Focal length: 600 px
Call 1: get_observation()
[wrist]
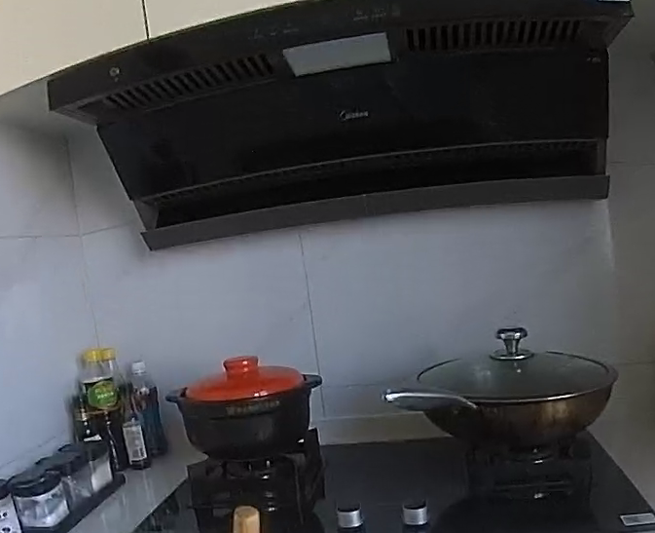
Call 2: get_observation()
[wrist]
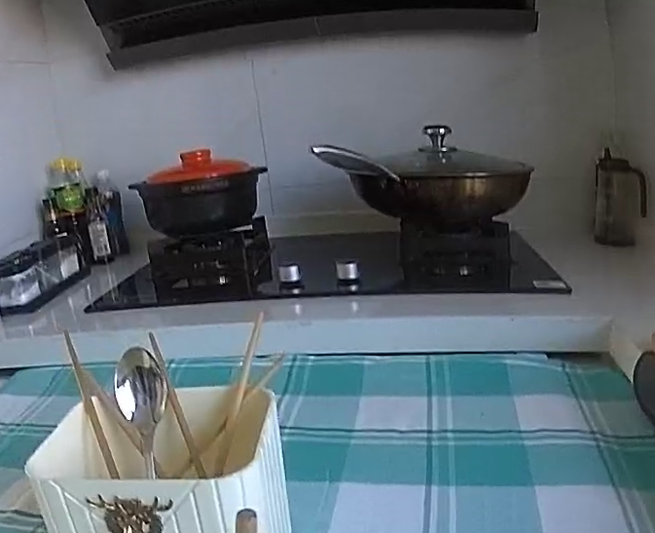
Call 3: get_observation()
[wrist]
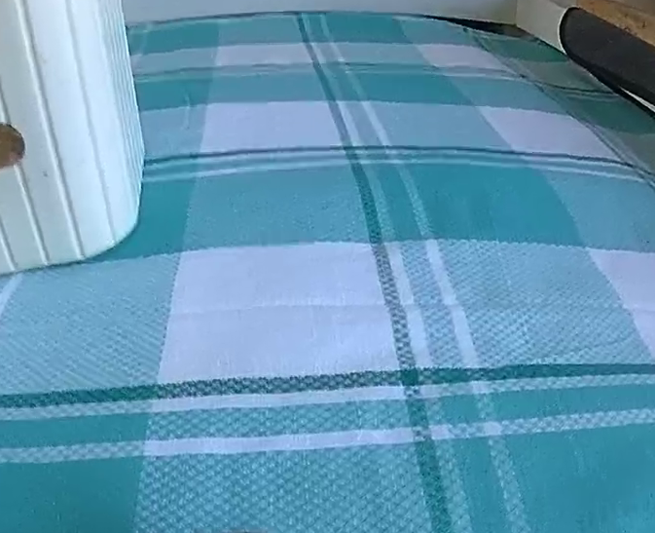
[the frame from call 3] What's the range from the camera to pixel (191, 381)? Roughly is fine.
approximately 18 cm
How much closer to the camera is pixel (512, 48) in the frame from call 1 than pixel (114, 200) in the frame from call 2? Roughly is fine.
42 cm
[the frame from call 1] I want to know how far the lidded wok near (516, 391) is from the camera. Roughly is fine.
approximately 75 cm
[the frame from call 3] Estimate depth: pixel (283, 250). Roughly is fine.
approximately 24 cm
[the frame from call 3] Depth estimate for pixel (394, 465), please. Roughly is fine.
approximately 16 cm
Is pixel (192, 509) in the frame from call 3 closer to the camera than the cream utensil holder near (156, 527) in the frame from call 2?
yes
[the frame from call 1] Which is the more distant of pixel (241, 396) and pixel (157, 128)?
pixel (157, 128)
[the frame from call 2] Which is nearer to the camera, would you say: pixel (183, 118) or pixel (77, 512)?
pixel (77, 512)
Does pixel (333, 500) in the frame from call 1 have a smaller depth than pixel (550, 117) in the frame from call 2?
yes
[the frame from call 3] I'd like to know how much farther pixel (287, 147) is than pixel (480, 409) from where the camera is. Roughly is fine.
approximately 15 cm
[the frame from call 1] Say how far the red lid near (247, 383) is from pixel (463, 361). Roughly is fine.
approximately 33 cm
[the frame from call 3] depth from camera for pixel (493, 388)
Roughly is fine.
approximately 18 cm
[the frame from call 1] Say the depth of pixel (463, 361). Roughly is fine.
approximately 90 cm
